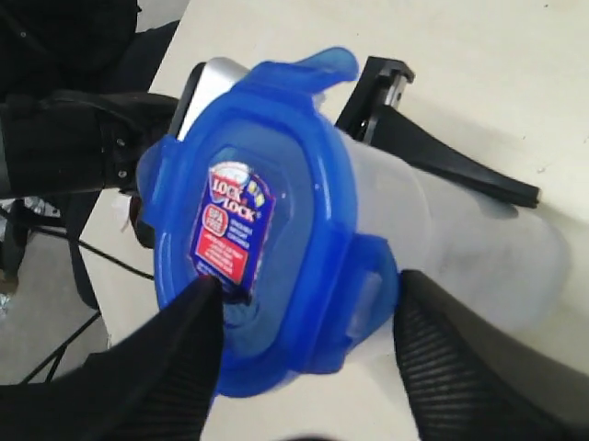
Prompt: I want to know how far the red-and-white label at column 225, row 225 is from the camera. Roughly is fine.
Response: It's 0.12 meters away.

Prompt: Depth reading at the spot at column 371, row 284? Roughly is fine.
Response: 0.10 meters, roughly.

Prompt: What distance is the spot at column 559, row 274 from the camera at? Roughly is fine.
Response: About 0.21 meters.

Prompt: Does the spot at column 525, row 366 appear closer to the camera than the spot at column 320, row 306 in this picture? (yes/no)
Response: yes

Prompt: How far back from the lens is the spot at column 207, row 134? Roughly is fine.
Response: About 0.13 meters.

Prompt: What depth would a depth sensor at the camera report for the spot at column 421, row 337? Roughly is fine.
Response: That's 0.10 meters.

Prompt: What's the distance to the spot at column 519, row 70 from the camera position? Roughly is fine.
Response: The camera is 0.24 meters from the spot at column 519, row 70.

